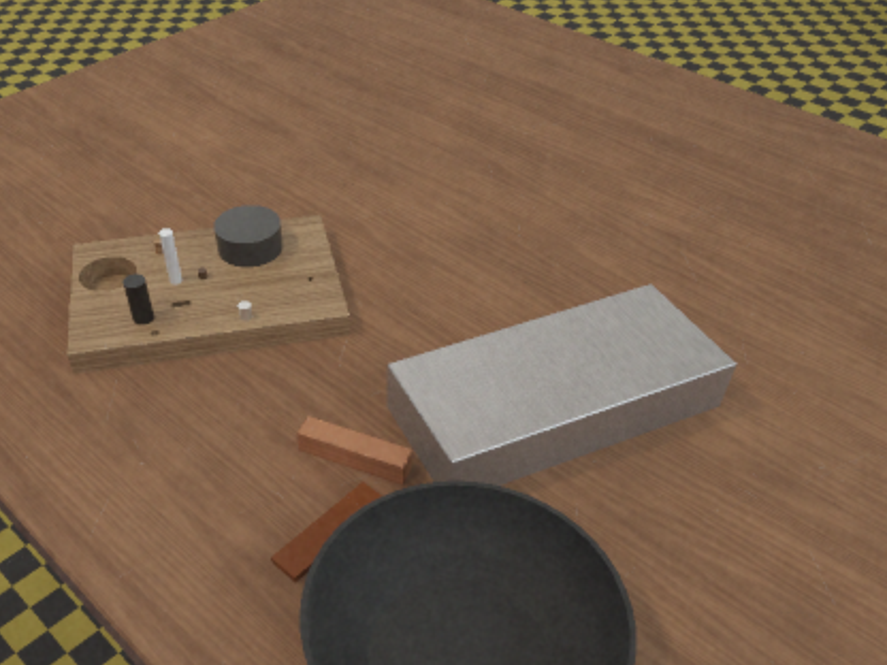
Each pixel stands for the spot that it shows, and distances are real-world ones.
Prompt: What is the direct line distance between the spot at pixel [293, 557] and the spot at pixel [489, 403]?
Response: around 146 mm

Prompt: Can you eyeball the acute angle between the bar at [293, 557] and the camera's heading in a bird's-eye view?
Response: around 37 deg

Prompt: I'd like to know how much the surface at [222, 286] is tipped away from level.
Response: around 0 deg

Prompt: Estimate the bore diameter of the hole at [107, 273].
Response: around 42 mm

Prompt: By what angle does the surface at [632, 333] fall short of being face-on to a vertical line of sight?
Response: around 0 deg

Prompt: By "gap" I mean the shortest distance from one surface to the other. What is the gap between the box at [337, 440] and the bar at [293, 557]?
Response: around 10 mm

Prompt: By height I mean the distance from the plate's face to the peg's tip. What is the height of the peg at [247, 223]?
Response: around 22 mm

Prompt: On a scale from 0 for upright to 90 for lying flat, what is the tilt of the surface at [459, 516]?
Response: around 29 deg

